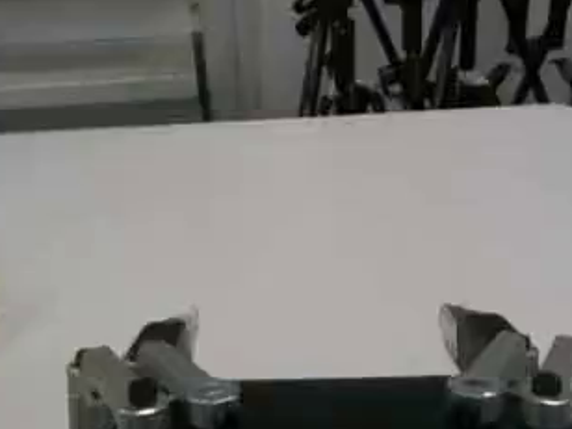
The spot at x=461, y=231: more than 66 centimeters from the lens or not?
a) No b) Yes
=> a)
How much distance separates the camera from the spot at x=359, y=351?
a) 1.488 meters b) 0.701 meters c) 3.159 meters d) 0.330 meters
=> d)
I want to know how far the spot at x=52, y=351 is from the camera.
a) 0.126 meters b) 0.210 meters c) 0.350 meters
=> c)
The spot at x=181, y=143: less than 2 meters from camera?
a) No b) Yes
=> b)
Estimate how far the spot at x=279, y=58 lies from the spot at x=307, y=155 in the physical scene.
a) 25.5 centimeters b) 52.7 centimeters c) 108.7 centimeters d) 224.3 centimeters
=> c)
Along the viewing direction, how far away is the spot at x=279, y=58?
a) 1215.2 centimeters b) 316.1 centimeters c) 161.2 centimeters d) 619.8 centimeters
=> c)
